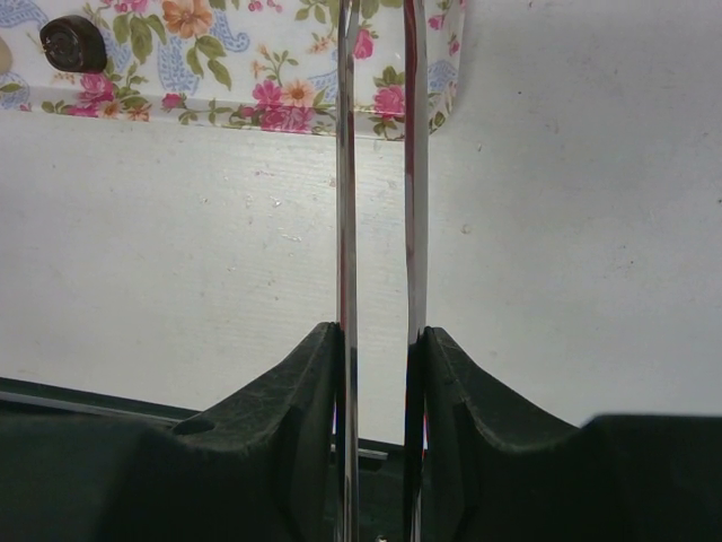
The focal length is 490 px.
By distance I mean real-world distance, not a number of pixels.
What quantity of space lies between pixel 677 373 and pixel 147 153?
1.135ft

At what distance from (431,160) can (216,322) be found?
18.3 cm

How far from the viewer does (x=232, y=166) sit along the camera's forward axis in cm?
28.4

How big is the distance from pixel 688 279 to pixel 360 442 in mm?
246

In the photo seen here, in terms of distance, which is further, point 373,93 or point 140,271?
point 140,271

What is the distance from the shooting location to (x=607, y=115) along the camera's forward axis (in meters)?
0.233

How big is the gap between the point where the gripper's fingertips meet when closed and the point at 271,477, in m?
0.095

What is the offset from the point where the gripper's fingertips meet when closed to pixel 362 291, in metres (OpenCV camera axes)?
(-0.004, -0.005, 0.157)

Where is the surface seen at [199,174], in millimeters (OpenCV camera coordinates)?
(-94, -56, 290)

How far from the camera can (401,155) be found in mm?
262

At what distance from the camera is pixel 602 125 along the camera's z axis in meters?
0.235

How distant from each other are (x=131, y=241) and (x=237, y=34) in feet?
0.495

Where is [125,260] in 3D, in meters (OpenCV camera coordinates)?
(-0.154, -0.007, 0.330)

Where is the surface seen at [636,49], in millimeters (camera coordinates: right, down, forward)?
(128, -103, 217)

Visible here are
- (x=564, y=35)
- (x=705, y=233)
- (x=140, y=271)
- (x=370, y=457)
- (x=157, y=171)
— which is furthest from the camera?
(x=370, y=457)

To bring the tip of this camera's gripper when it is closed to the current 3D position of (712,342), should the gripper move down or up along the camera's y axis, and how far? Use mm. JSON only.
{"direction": "down", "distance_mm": 25}

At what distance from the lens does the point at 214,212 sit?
300 mm

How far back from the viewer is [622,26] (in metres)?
0.214

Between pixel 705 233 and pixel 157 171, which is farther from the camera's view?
pixel 157 171

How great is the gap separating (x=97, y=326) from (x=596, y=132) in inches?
13.74

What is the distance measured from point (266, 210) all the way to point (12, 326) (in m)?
0.235

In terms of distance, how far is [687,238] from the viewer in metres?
0.252

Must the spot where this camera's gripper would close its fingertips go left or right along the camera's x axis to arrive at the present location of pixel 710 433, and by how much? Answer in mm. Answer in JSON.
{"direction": "right", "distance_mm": 18}

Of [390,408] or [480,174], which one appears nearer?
[480,174]

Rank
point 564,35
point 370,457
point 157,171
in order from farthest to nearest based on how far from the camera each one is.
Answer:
point 370,457
point 157,171
point 564,35

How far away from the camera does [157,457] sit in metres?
0.036

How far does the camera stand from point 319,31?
9.40 inches
